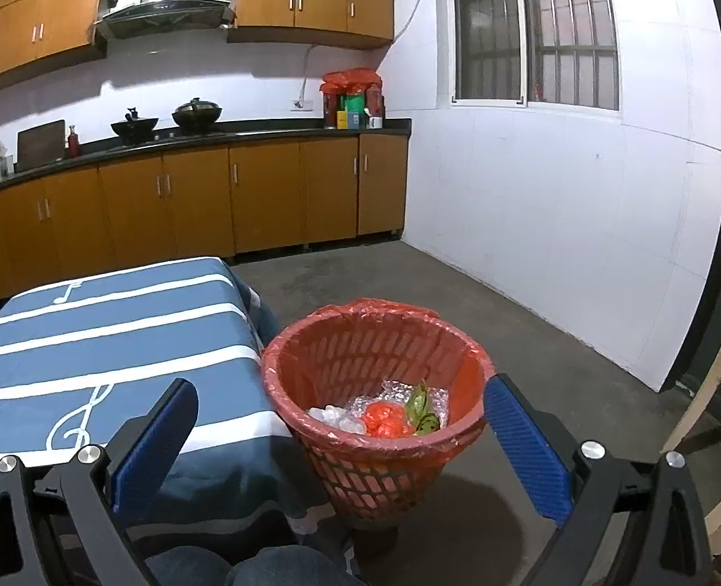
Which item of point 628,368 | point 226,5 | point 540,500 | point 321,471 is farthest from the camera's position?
point 226,5

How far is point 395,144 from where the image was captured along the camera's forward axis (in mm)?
2087

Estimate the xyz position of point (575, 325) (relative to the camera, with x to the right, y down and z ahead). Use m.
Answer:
(0.958, 0.152, 1.316)

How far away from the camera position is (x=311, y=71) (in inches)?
83.76

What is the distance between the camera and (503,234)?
1.614 meters

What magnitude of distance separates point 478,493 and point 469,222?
4.737 ft

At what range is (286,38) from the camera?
6.063 feet

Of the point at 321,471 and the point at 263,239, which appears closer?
the point at 321,471

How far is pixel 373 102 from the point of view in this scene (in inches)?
85.84

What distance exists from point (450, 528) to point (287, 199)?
5.920ft

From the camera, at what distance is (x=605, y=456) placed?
6.6cm

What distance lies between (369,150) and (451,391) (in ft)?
6.103

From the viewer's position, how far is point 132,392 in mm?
324

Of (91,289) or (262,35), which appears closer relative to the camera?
(91,289)

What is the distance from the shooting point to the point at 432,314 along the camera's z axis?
0.512m

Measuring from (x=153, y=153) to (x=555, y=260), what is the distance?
2038 millimetres

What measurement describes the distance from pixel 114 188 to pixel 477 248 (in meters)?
1.998

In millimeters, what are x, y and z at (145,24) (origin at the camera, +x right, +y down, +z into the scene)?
(-1282, -1632, 1292)

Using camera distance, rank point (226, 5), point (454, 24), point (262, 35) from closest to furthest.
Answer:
point (226, 5)
point (454, 24)
point (262, 35)

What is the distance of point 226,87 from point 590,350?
2602 mm

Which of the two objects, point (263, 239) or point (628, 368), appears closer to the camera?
point (628, 368)

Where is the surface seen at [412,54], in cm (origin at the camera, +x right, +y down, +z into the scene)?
(36.1, -155.0, 184.1)

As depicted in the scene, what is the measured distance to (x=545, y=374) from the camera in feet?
3.673
